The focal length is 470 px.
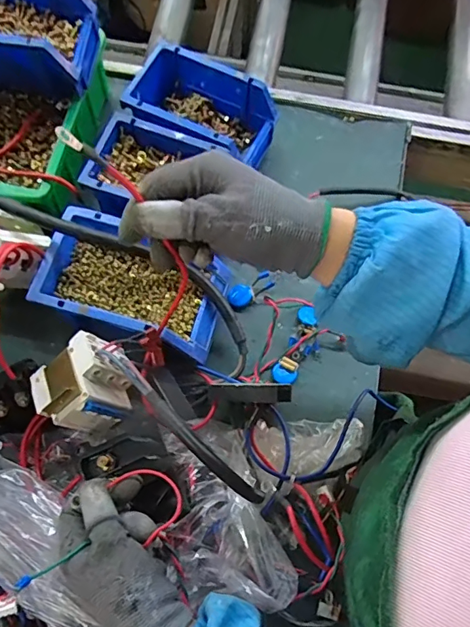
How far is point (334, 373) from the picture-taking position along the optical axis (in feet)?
1.76

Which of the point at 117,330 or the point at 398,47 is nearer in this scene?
the point at 117,330

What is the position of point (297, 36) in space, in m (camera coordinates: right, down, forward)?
(0.204, -0.881, 1.754)

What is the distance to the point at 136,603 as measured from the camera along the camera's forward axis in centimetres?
29.8

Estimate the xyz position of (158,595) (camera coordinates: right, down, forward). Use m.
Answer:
(-0.056, 0.206, 0.312)

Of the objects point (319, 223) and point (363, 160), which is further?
point (363, 160)

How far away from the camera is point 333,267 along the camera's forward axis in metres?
0.35

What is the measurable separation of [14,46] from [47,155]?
4.03 inches

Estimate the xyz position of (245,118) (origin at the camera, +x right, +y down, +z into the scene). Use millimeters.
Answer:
(12, -233, 644)

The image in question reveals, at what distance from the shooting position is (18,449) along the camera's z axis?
450 millimetres

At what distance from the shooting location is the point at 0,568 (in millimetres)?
336

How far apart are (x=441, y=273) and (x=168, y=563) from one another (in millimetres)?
315

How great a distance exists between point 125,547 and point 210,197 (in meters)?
0.25

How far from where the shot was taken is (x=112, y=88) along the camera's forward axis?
68.1cm

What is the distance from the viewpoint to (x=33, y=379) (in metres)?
0.44

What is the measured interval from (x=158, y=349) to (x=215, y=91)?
372mm

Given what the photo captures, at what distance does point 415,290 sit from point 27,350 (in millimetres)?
415

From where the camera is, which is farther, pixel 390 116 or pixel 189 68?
pixel 390 116

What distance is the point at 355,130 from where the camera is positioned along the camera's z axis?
670mm

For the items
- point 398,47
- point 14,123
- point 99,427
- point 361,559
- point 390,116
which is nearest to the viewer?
point 361,559

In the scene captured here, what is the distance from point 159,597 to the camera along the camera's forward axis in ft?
1.02

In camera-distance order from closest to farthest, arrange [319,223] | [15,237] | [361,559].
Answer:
1. [361,559]
2. [319,223]
3. [15,237]

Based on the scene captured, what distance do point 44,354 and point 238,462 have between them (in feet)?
0.84
